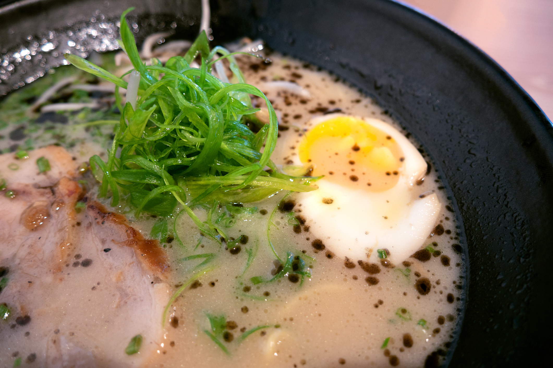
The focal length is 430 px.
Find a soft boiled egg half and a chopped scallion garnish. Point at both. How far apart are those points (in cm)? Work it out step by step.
Soft boiled egg half: pixel (364, 189), depth ≈ 13.3 cm
Chopped scallion garnish: pixel (186, 136), depth ≈ 11.6 cm
Difference in the image plane ≈ 5.3 cm
Depth difference = 13.3 - 11.6 = 1.7 cm
Total distance = √(difference in the image plane² + depth difference²) = √(5.3² + 1.7²) = 5.6 cm
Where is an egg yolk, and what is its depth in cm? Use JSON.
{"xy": [352, 154], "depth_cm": 14.2}
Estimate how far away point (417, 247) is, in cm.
12.3
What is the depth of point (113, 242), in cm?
11.7
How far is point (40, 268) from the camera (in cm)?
11.5
